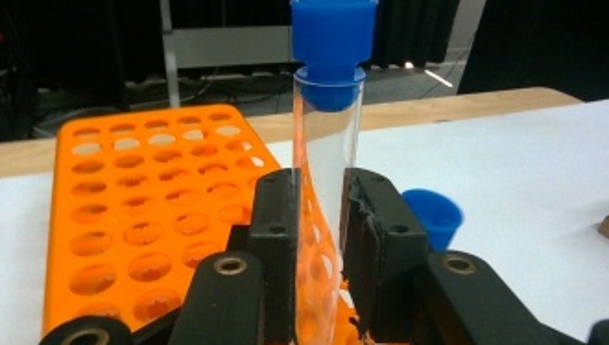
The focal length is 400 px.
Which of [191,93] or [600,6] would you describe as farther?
[191,93]

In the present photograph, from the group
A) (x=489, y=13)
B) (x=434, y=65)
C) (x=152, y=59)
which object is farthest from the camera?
(x=434, y=65)

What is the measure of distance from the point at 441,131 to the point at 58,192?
13.55 inches

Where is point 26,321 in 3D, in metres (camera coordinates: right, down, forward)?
(-0.139, 0.075, 0.189)

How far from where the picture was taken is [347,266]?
0.09 metres

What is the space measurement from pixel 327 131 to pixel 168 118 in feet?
0.78

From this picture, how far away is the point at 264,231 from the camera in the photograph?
0.08 meters

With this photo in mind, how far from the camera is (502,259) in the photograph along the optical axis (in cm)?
26.2

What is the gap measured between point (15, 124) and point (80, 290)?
1.56 meters

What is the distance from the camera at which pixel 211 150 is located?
0.26 meters

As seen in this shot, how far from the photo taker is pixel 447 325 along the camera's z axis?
6.2cm

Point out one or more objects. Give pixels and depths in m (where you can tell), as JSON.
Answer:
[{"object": "orange rack", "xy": [141, 209], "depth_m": 0.197}, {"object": "clear test tube", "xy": [325, 154]}]

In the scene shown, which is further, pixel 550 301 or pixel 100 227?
pixel 550 301

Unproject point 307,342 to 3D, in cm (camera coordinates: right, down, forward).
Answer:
(0.1, 4.2, 9.6)

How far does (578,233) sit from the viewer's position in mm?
291

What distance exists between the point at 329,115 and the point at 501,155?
357 mm

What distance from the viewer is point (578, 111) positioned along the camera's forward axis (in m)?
0.49

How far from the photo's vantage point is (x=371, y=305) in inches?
3.10
